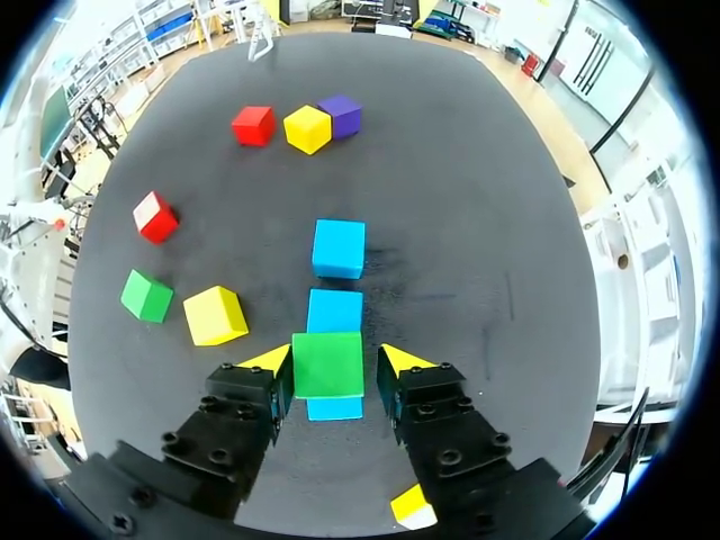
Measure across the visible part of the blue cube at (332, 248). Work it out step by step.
Actual size ≈ 3.0 cm
Opposite edges: (313, 248), (364, 250)
Size in the image = √((364 - 313)² + (250 - 248)²) = 51 px
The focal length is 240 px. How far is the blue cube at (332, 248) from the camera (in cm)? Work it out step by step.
Distance = focal length · actual size / size in the image = 240 · 3.0 / 51 = 14.1 cm
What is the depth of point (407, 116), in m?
0.224
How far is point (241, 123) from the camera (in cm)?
17.8
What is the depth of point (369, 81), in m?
0.246
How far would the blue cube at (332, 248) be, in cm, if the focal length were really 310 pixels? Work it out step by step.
Distance = focal length · actual size / size in the image = 310 · 3.0 / 51 = 18.2 cm
